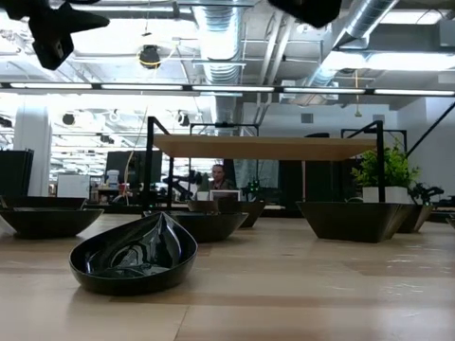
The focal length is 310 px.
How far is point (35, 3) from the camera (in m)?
0.362
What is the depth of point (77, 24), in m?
0.347
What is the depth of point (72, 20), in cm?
35.1
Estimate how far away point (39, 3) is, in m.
0.350
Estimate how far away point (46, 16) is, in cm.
36.0
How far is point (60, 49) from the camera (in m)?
0.407
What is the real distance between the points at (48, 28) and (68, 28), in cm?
2.1
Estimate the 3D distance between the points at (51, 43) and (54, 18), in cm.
2.8
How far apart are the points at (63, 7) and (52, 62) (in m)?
0.068
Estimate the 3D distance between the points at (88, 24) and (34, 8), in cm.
7.0
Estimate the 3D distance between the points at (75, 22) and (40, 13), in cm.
4.7
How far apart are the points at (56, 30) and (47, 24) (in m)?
0.010
